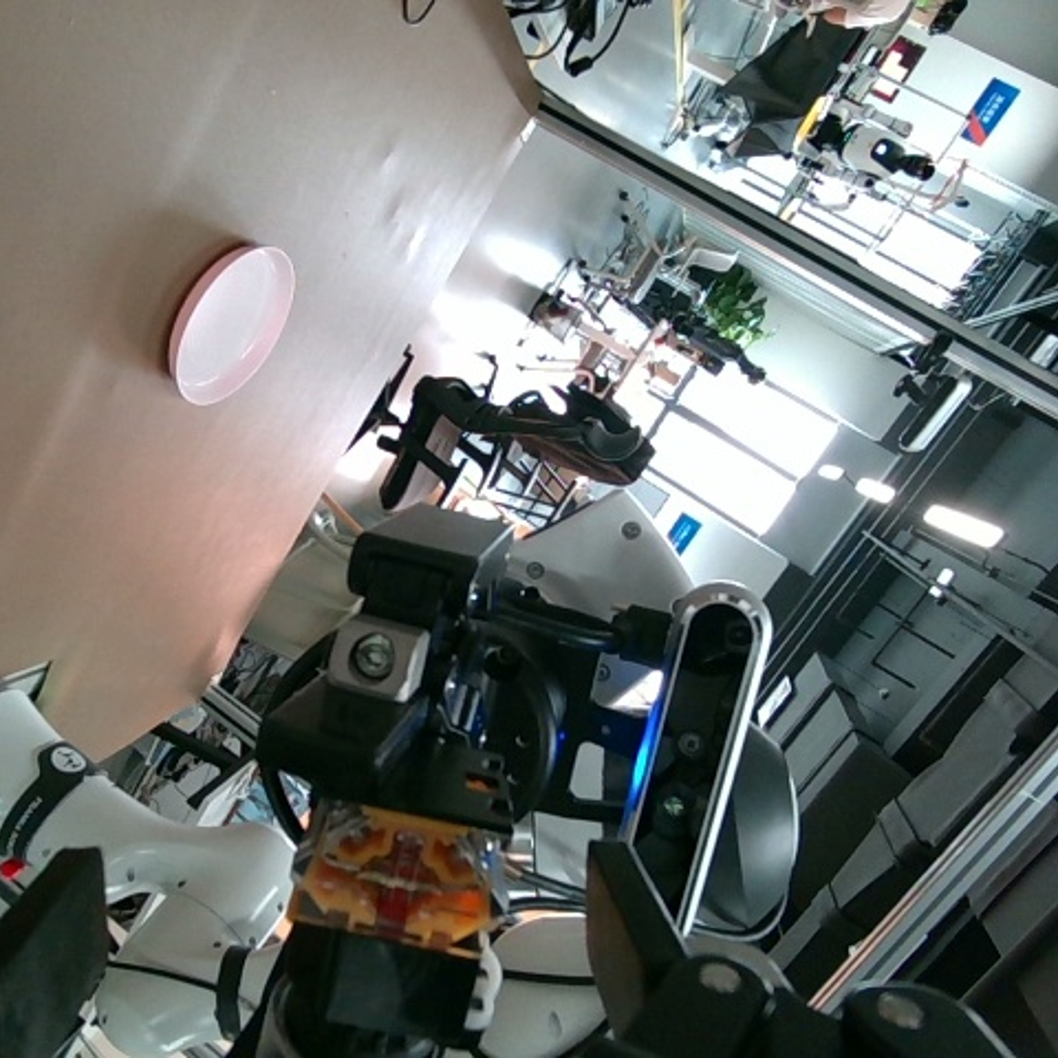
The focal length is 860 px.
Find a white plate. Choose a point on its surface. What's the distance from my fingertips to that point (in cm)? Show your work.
Where the fingertips would meet: pixel (352, 861), depth: about 16.4 cm
White plate: pixel (230, 320), depth: about 92.0 cm
Ahead = object depth - fingertip depth = 92.0 - 16.4 = 75.6 cm
Right of the fingertips: about -17.9 cm
Down from the fingertips: about -29.7 cm
Total distance = sqrt(ahead^2 + right^2 + down^2) = sqrt(75.6^2 + (-17.9)^2 + (-29.7)^2) = 83.2 cm
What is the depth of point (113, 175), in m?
0.659
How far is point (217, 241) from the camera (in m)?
0.828
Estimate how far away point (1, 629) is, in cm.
89.0
